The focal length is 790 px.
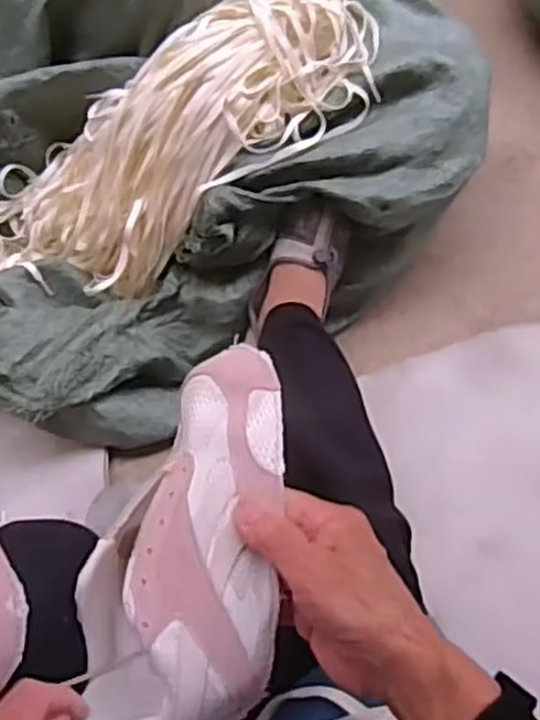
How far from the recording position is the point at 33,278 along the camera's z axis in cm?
87.7

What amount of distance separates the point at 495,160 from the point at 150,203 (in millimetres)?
497

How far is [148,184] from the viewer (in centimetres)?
84.6

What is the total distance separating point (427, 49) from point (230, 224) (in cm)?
29.7

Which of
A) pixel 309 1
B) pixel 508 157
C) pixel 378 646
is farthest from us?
pixel 508 157

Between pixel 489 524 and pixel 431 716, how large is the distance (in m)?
0.562

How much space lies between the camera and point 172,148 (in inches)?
32.51

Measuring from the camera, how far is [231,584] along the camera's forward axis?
42.8 centimetres

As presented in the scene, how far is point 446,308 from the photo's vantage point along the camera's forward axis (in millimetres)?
997

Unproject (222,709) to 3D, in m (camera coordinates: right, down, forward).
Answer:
(-0.026, 0.183, 0.421)

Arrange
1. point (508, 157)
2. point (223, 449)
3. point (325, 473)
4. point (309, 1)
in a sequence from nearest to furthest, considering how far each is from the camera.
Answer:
1. point (223, 449)
2. point (325, 473)
3. point (309, 1)
4. point (508, 157)

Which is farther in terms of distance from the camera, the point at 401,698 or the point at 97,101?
the point at 97,101

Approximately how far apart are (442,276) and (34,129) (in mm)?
528

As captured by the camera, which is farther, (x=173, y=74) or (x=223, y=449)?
(x=173, y=74)

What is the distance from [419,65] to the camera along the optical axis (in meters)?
0.858

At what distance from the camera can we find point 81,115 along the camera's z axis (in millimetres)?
899

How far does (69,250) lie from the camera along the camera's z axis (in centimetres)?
89.9

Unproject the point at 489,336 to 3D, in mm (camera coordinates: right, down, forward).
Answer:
(263, -29, 972)

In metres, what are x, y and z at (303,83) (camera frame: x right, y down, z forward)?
(0.034, -0.288, 0.819)

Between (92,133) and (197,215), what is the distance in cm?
16.7

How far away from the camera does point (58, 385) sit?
0.828 meters

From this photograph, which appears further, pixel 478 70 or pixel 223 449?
pixel 478 70

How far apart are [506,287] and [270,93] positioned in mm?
388
